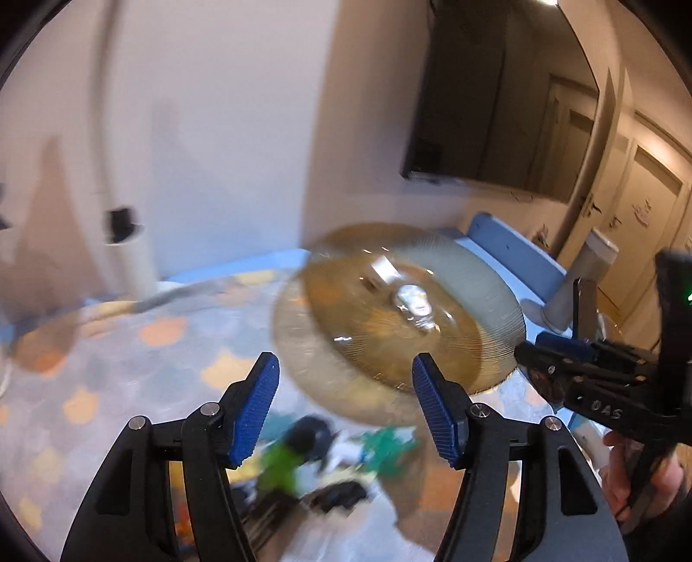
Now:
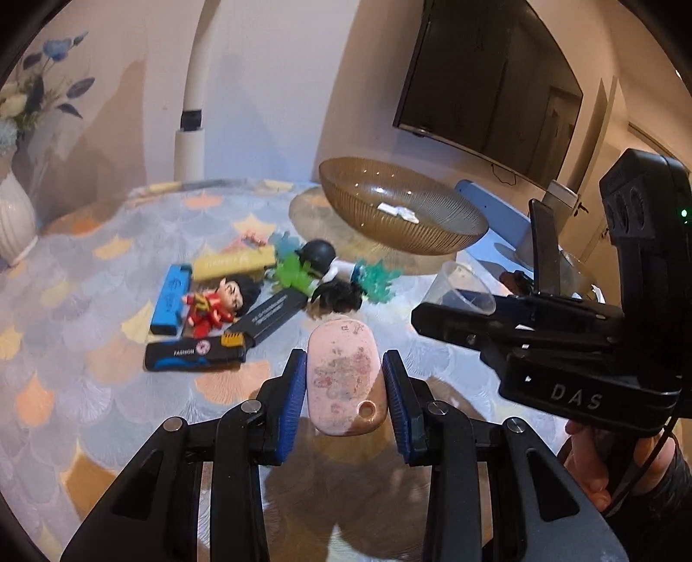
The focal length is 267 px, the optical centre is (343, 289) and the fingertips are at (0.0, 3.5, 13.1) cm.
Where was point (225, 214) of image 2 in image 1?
[190, 358]
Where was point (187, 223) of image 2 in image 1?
[148, 380]
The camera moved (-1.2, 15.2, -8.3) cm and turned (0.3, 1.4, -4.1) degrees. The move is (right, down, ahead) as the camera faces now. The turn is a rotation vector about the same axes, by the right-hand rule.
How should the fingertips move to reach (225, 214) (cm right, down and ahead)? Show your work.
In image 1: (190, 358)
Lens distortion: too large to triangulate
Estimated depth ≈ 30.8 cm
Right of the camera ≈ -15.0 cm
Down from the camera ≈ -9.5 cm
From the fingertips = (right, down, depth) − fingertips = (-15.0, -9.5, 30.8) − (0.0, 3.5, 13.1) = (-15.0, -13.0, 17.7) cm
If I closed now, would that point be between the fingertips? no
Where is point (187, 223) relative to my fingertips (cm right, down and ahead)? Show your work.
In image 1: (148, 380)
Lens distortion: too large to triangulate
Estimated depth ≈ 27.3 cm
Right of the camera ≈ -18.6 cm
Down from the camera ≈ -7.9 cm
From the fingertips = (right, down, depth) − fingertips = (-18.6, -7.9, 27.3) − (0.0, 3.5, 13.1) = (-18.6, -11.4, 14.2) cm
If I closed now, would that point be between the fingertips? no
